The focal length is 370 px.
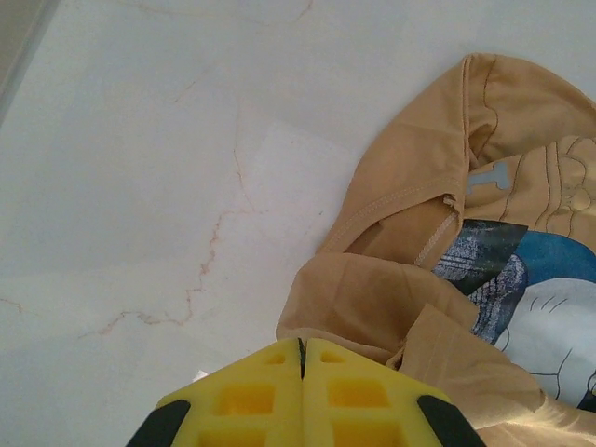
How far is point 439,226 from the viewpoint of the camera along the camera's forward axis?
0.23m

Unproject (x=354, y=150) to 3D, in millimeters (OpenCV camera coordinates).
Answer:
(40, -52, 261)

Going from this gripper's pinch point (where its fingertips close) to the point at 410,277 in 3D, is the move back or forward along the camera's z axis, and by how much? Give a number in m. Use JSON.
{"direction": "forward", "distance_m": 0.124}

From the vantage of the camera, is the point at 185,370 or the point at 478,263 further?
the point at 185,370

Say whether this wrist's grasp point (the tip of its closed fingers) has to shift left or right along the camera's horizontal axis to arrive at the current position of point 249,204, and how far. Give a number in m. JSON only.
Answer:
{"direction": "left", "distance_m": 0.037}

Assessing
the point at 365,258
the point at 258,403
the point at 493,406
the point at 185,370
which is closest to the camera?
the point at 258,403

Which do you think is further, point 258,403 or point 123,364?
point 123,364

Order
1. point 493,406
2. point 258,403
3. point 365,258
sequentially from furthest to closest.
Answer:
point 365,258 → point 493,406 → point 258,403

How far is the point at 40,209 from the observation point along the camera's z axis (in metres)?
0.28

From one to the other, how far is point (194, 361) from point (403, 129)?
0.22 meters

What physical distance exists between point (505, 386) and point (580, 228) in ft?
0.37

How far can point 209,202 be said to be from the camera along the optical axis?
0.882 ft

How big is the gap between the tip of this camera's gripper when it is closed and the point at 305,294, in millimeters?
149

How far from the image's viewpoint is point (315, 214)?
261 mm

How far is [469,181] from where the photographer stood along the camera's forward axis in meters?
0.23

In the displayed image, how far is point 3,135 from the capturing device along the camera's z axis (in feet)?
0.94

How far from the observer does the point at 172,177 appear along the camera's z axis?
0.27 metres

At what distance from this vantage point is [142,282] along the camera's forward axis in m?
0.27

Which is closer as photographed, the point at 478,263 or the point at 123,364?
the point at 478,263

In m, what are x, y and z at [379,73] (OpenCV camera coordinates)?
(0.058, -0.108, 0.262)

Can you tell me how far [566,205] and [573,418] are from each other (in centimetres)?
12.1

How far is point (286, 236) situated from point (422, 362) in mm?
122

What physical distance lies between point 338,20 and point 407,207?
0.15m

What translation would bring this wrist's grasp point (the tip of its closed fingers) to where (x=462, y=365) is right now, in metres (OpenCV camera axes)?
(0.082, 0.038, 0.092)

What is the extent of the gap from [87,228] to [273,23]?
0.21 metres

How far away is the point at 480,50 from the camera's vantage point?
25.7 cm

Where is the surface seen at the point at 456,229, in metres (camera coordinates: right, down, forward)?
(0.098, 0.004, 0.225)
